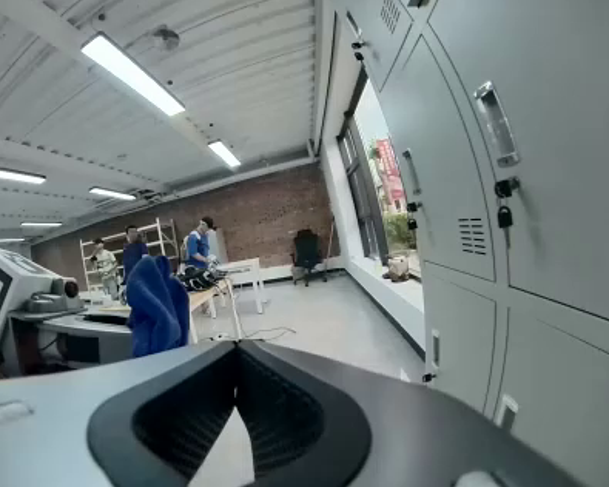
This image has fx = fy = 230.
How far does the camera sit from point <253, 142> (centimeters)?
379.5 cm.

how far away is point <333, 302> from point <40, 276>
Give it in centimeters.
342.5 cm.

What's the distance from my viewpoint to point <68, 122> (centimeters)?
154.6 cm.

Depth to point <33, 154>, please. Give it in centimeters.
161.3 cm.

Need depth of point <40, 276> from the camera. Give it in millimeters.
120 mm.

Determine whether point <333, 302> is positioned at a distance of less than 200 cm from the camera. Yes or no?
No.

